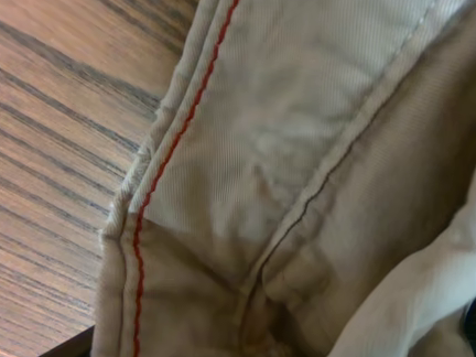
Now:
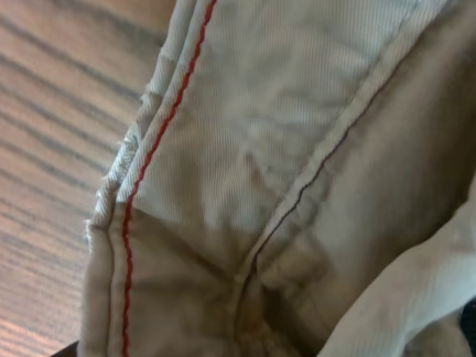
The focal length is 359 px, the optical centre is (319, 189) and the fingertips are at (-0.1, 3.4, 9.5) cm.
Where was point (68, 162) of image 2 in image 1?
[83, 209]
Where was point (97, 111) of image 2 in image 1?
[112, 166]
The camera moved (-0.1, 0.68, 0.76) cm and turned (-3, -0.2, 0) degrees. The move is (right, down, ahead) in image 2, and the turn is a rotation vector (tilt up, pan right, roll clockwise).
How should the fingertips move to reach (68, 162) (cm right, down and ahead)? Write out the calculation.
Match in image 1: (83, 209)
Lens distortion: small
Corrected for the turn = (83, 209) rotated by (3, 0.2, 0) degrees = (85, 190)
Shift in y = 190 - 162 = 28 px
Pixels from centre = 190 - 189 = 1 px
Depth = (focal length × move down - pixels from centre × move ahead) / shift = (359 × 0.68 - 1 × 0.76) / 28 = (244.12 - 0.76) / 28 = 243.36 / 28 = 8.7 cm
Right of the camera = (x - centre x) × depth / focal length = (68 - 319) × 8.7 / 359 = -6.1 cm
Down from the camera = (y - centre y) × depth / focal length = (162 - 189) × 8.7 / 359 = -0.7 cm
Offset = (right, down, depth) - fingertips = (-6.1, -0.7, 8.7) - (-0.1, 3.4, 9.5) = (-6.0, -4.1, -0.8) cm
Between the fingers? no
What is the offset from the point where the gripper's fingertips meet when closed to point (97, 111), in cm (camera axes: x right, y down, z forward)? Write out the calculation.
Match in image 1: (112, 166)
Lens distortion: small
Corrected for the turn = (112, 166) rotated by (3, 0.2, 0) degrees = (113, 147)
Shift in y = 147 - 111 = 36 px
Pixels from centre = 147 - 189 = -42 px
Depth = (focal length × move down - pixels from centre × move ahead) / shift = (359 × 0.68 - (-42) × 0.76) / 36 = (244.12 - (-31.92)) / 36 = 276.04 / 36 = 7.7 cm
Right of the camera = (x - centre x) × depth / focal length = (97 - 319) × 7.7 / 359 = -4.8 cm
Down from the camera = (y - centre y) × depth / focal length = (111 - 189) × 7.7 / 359 = -1.7 cm
Offset = (right, down, depth) - fingertips = (-4.8, -1.7, 7.7) - (-0.1, 3.4, 9.5) = (-4.7, -5.1, -1.8) cm
Between the fingers? no
